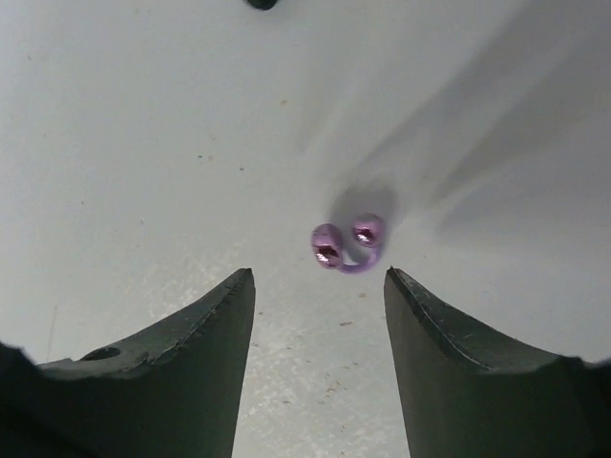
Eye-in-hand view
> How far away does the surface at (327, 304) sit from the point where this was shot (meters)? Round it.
Roughly 0.18 meters from the viewpoint.
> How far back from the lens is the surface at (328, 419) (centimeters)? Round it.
Its depth is about 21 centimeters.
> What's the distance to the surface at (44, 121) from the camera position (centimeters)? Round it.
20 centimeters from the camera.
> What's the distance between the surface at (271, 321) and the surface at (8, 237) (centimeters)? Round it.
It comes to 17 centimeters.
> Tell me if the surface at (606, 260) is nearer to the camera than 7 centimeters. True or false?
False
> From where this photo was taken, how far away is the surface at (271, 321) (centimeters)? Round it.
It's about 20 centimeters away.
